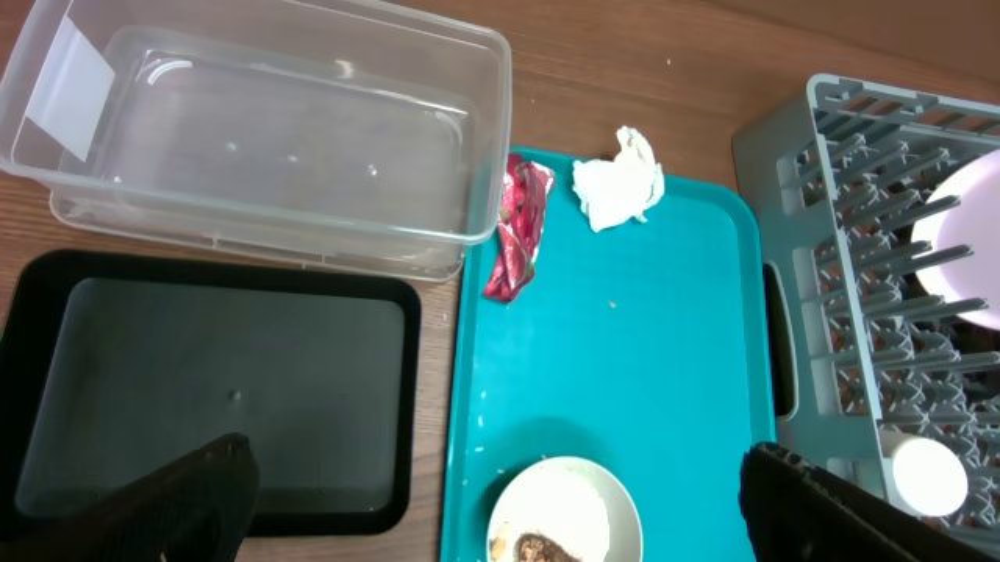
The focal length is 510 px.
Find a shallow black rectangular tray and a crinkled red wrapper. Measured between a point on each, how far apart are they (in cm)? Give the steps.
Shallow black rectangular tray: at (221, 392), depth ≈ 38.0 cm
Crinkled red wrapper: at (519, 227), depth ≈ 45.9 cm
Offset in the image plane ≈ 26.3 cm
Depth offset = 45.9 - 38.0 = 7.9 cm
Total distance = sqrt(offset in the image plane^2 + depth offset^2) = sqrt(26.3^2 + 7.9^2) = 27.5 cm
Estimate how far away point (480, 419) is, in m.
0.420
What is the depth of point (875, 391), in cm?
40.4
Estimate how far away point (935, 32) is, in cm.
71.4
